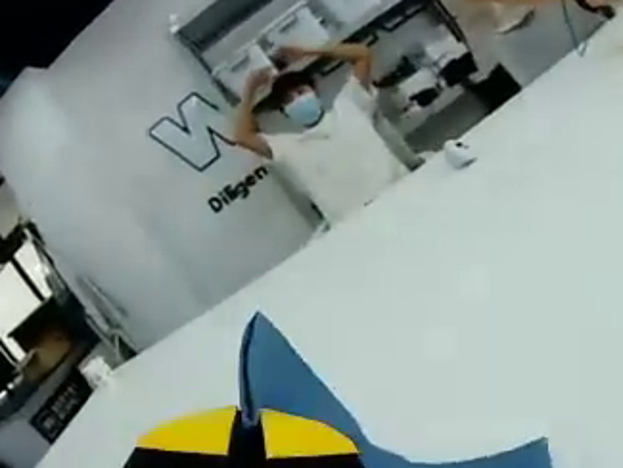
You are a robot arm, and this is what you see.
Which object lies further away from the lens, the spot at 553,302 or the spot at 177,163?
The spot at 177,163.

Is the spot at 422,440 further back in the scene than the spot at 259,273?
Nope.

Compare the depth of the spot at 41,380 and the spot at 292,0; which is closer to the camera?
The spot at 41,380.

Quick one: depth of the spot at 48,150? No need to be exact. Say it as you would aloud.
Eight feet.

The spot at 48,150 is how far from the spot at 41,380? No need to be exact. Say it as you would aloud.
Five feet.

What distance is there between the spot at 553,302 and the spot at 259,273? No need to be exact. Say it as you would aloud.
Eight feet.

